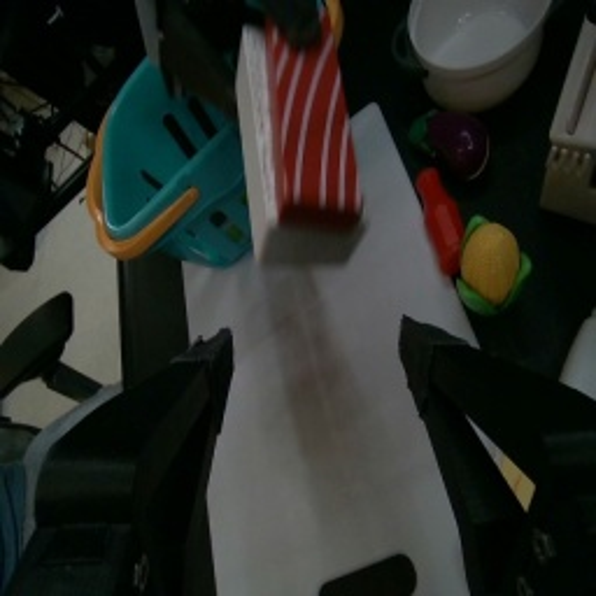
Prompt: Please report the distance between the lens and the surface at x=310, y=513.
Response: 29.7 centimeters

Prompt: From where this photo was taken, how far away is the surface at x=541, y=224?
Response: 27.9 centimeters

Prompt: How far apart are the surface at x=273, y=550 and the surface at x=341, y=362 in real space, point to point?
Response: 13.1 centimeters

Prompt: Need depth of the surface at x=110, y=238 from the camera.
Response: 31.4 centimeters

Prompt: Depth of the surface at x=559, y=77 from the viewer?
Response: 30.5 centimeters

